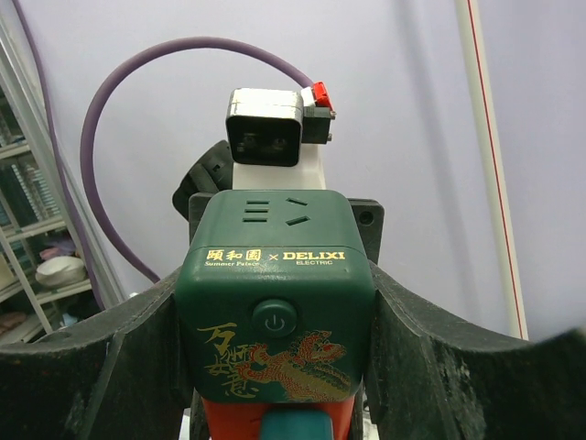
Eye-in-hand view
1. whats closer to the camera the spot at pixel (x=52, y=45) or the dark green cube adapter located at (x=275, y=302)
The nearer one is the dark green cube adapter located at (x=275, y=302).
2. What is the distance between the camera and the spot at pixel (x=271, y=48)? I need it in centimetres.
Looks like 56.0 centimetres.
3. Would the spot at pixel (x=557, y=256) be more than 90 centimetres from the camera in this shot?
no
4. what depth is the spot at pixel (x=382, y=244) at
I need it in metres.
Estimated at 0.637 metres.
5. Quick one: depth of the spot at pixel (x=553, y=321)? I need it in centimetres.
Its depth is about 68.5 centimetres.
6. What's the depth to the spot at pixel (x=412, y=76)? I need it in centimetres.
Somewhere near 57.3 centimetres.
